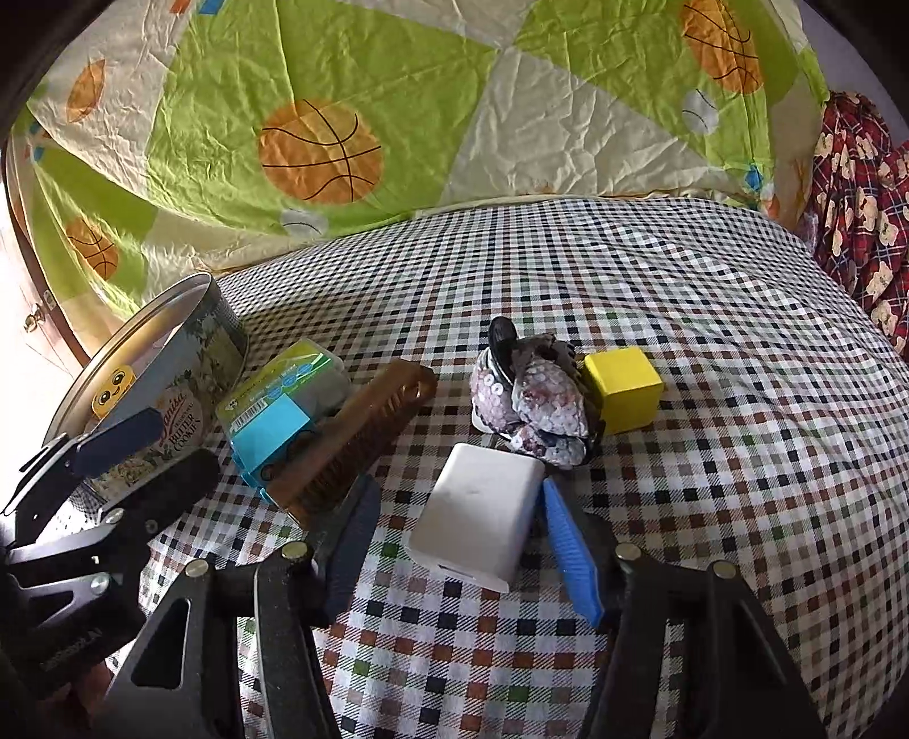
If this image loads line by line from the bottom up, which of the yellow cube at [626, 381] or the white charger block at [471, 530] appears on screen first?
The white charger block
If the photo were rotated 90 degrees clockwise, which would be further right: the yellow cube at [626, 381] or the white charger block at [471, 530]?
The yellow cube
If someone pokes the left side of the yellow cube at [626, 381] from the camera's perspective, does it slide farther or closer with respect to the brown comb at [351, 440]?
Farther
